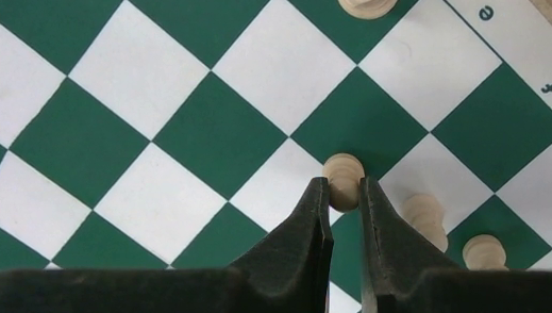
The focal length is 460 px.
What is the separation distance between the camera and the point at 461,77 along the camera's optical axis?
0.156m

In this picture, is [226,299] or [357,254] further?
[357,254]

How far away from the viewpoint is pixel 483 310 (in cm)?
3.1

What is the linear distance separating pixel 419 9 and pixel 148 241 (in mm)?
139

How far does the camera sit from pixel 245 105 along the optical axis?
17.2 centimetres

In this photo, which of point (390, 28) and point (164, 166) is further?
point (164, 166)

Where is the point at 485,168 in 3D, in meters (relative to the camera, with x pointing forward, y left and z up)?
(0.167, -0.080, -0.005)

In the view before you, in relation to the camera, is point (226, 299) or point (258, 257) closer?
point (226, 299)

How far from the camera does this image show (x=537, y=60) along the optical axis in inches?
5.89

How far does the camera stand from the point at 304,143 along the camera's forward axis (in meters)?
0.174

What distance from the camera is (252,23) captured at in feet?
0.529

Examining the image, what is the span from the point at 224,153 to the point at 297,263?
103mm

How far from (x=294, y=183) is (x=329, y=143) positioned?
0.071ft

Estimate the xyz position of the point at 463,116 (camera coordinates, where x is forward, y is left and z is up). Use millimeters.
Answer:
(161, -69, 15)

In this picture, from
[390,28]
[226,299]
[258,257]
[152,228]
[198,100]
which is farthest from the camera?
[152,228]

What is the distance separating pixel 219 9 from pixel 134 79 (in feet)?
0.134

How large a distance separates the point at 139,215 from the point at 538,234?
16.0cm

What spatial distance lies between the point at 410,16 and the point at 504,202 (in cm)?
8.2

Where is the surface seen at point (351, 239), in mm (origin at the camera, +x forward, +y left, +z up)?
(186, -31, -33)

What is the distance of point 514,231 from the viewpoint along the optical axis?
174mm

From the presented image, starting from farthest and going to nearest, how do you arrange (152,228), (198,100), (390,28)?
(152,228) > (198,100) > (390,28)

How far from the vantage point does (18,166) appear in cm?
19.5

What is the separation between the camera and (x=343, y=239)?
7.35 inches
